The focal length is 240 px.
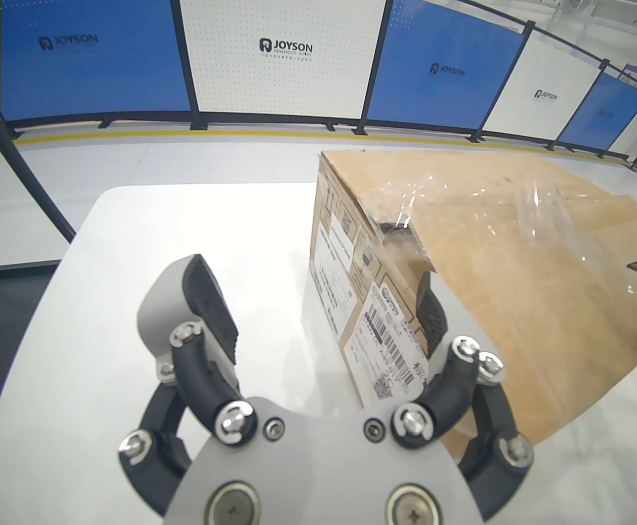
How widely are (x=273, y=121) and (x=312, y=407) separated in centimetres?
243.5

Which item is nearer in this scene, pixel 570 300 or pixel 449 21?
pixel 570 300

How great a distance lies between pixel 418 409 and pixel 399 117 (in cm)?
289.9

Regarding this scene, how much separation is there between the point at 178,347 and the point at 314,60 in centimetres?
244.4

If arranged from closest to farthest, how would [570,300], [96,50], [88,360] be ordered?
1. [570,300]
2. [88,360]
3. [96,50]

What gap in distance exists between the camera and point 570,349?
0.112 meters

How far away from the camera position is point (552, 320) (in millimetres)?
120

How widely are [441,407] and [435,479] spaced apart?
0.67 inches

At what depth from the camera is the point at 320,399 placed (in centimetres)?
23.3

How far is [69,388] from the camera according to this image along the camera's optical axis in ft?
0.678

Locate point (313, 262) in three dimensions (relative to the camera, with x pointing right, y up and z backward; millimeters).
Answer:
(-13, 1, -296)

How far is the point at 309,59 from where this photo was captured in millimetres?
1845

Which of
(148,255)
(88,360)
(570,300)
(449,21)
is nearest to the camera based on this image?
(570,300)

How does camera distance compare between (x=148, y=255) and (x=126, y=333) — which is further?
(x=148, y=255)

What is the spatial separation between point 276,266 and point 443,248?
0.238 meters

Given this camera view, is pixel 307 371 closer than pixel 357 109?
Yes

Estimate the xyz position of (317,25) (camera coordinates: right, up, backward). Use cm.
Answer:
(-5.6, 178.9, -168.1)

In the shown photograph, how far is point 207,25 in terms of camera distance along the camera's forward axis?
1.513m

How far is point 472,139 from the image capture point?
270.8 centimetres

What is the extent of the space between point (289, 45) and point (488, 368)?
2.401 m

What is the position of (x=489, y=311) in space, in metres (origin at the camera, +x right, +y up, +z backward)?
(0.084, -0.025, -0.119)

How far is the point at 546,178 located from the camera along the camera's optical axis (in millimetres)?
235

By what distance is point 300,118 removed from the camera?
2181 millimetres
